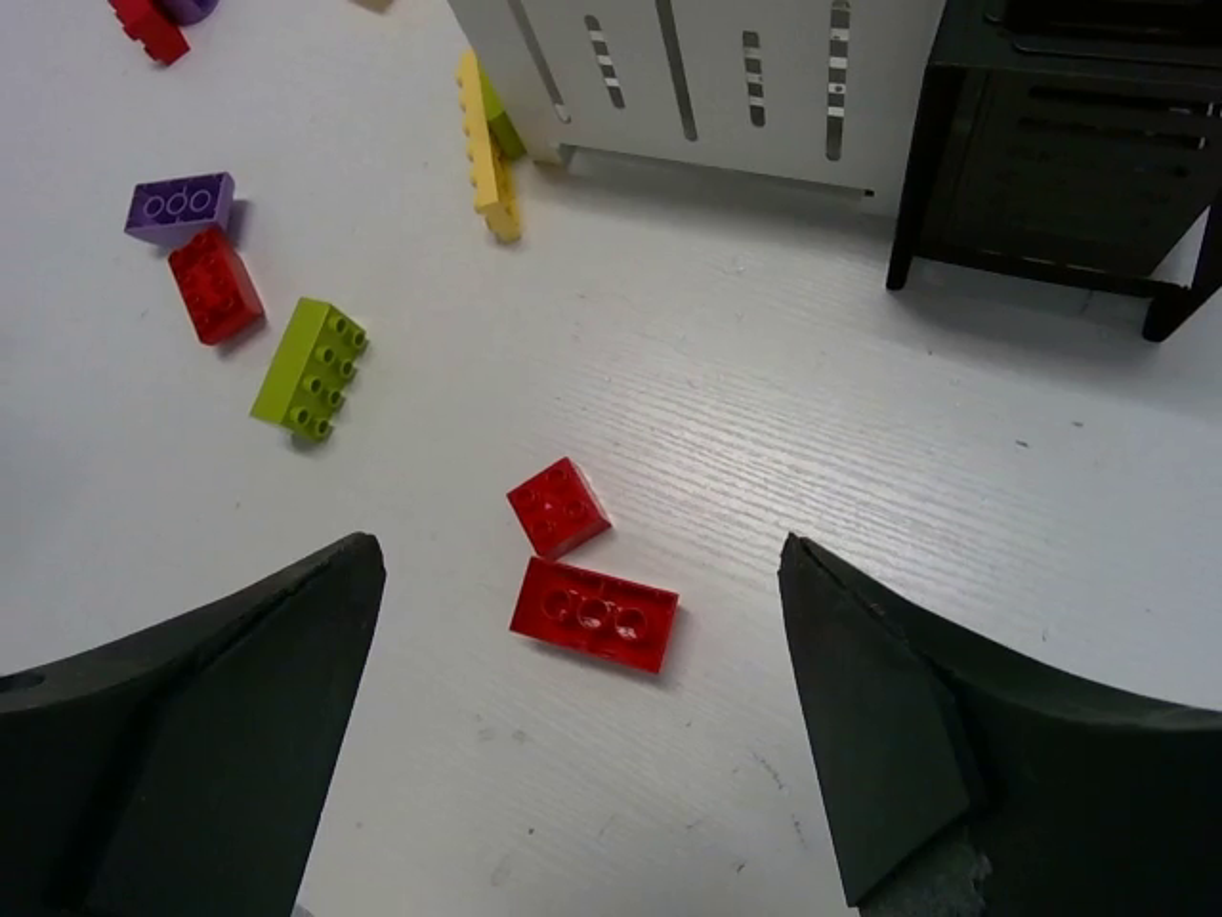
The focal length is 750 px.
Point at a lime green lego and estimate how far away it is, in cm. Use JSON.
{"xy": [312, 367], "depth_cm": 35.8}
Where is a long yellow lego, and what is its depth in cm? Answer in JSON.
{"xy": [489, 172], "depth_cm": 35.6}
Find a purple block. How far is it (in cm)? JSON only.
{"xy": [172, 211], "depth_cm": 42.1}
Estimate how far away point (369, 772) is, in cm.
32.6
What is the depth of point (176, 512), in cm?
38.9
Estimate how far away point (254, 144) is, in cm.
44.6
